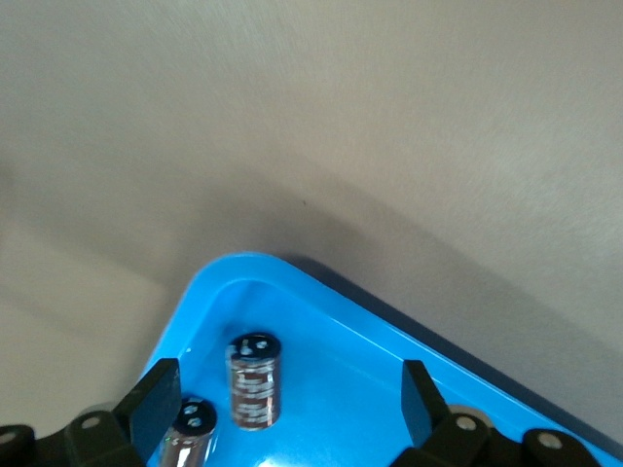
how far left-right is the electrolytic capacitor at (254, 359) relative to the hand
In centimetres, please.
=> 2.0 centimetres left.
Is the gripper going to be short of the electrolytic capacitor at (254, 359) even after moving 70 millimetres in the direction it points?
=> Nope
